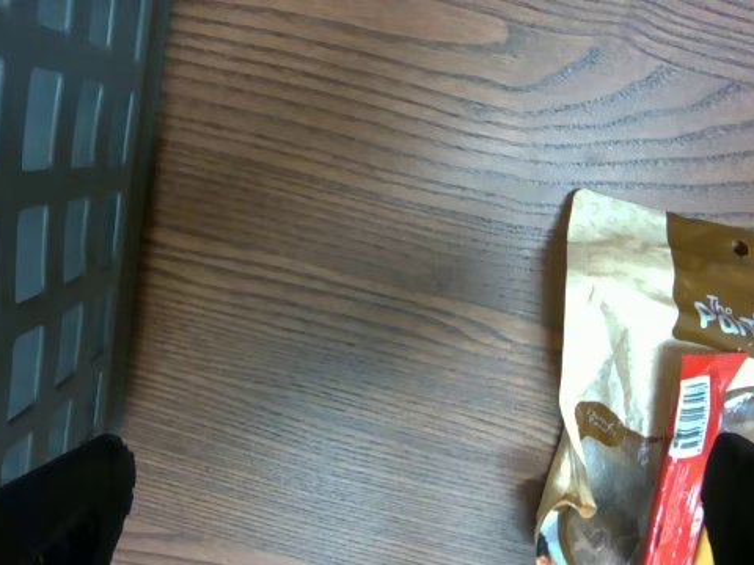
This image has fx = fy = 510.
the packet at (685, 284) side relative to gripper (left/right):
Right
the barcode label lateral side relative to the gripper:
Right
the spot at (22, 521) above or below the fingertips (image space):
Below
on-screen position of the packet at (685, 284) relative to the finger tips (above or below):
Above
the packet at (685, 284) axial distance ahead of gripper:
11.7 centimeters
